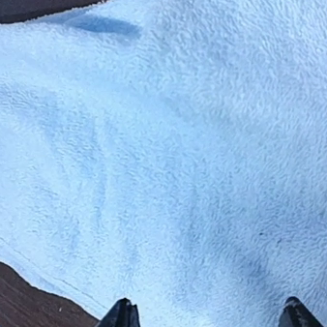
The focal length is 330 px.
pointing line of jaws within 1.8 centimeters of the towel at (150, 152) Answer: no
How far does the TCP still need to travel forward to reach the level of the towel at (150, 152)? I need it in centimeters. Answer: ~6.0 centimeters
